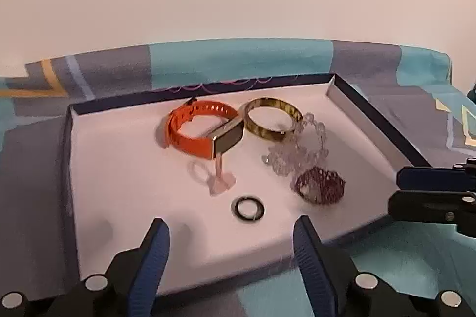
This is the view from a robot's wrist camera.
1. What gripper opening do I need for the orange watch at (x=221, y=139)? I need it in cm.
6.8 cm.
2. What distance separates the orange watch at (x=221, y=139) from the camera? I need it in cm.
24.5 cm.
